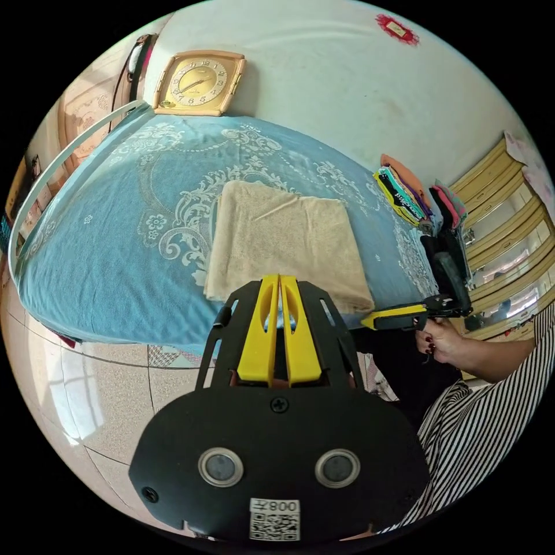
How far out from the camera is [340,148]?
1.09m

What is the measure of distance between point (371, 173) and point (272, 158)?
3.906ft

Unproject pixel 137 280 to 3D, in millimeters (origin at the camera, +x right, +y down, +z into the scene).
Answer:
(-315, -7, 273)

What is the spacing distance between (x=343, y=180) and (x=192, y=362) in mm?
1502

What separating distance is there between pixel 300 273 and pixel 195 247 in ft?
0.89

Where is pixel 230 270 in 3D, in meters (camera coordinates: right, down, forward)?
(-0.105, -0.027, 0.333)

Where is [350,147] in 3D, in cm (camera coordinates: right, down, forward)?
(63.0, -121.6, 106.8)

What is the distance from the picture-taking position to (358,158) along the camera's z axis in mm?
1157

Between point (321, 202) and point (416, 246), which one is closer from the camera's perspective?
point (321, 202)

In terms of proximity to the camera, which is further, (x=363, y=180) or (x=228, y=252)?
(x=363, y=180)

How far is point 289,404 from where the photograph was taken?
0.05 m

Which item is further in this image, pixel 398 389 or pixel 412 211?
pixel 412 211

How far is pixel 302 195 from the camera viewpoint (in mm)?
614

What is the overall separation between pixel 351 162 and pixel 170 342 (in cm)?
166.5

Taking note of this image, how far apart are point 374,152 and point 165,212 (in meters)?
1.75

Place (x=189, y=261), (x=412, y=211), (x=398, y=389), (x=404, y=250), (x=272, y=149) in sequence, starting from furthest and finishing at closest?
(x=412, y=211)
(x=404, y=250)
(x=272, y=149)
(x=398, y=389)
(x=189, y=261)

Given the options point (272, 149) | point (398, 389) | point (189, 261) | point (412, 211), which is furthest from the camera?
point (412, 211)

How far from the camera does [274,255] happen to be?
0.39 meters

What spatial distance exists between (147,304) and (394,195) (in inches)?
66.12

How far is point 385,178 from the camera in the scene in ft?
3.64

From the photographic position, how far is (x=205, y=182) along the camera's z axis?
0.45m

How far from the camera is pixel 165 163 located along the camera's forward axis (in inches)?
16.21

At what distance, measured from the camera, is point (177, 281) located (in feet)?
1.03
